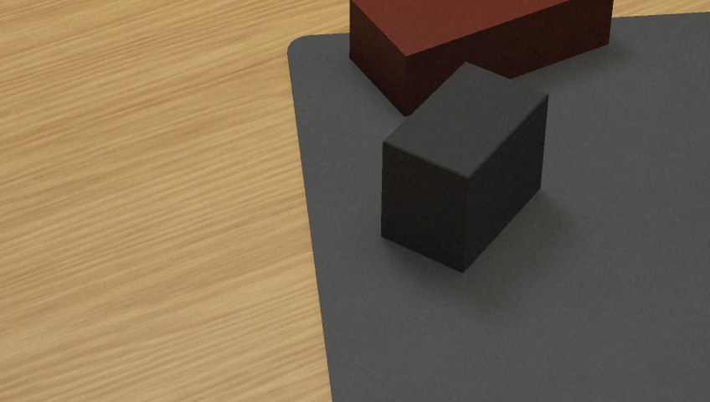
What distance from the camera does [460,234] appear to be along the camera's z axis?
0.95 m

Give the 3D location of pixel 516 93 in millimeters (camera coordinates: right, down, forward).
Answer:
(79, -53, 976)

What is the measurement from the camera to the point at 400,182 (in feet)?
3.14

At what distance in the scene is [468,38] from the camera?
105.0 cm

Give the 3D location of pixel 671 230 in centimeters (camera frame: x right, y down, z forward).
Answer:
(15.8, 1.5, 99.4)

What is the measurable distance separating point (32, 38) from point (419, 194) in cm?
28.2

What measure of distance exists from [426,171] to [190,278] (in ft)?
0.42

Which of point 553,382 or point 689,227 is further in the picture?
point 689,227

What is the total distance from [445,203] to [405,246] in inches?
1.74

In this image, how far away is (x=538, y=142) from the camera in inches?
38.96

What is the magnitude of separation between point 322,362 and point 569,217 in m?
0.16

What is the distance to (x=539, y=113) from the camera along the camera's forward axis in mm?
975

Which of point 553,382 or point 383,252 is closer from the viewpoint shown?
point 553,382

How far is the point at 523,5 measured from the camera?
1.07 meters

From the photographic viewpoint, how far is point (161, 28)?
1124mm

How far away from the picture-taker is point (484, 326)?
94.3 centimetres

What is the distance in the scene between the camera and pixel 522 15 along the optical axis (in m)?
1.06

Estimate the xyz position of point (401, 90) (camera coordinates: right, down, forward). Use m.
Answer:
(0.025, -0.059, 1.053)

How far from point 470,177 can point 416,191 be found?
3.5 cm

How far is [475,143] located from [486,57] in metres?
0.13
